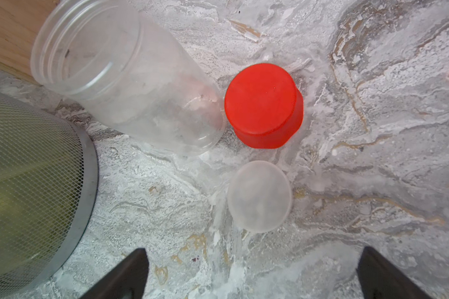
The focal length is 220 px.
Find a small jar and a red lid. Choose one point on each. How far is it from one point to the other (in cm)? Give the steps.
Small jar: pixel (105, 57), depth ≈ 10.7 cm
Red lid: pixel (263, 100), depth ≈ 18.4 cm
Offset in the image plane ≈ 8.4 cm
Depth offset = 18.4 - 10.7 = 7.7 cm
Total distance = sqrt(offset in the image plane^2 + depth offset^2) = sqrt(8.4^2 + 7.7^2) = 11.4 cm
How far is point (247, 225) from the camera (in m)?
0.189
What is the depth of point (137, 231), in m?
0.217
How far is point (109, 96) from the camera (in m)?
0.116
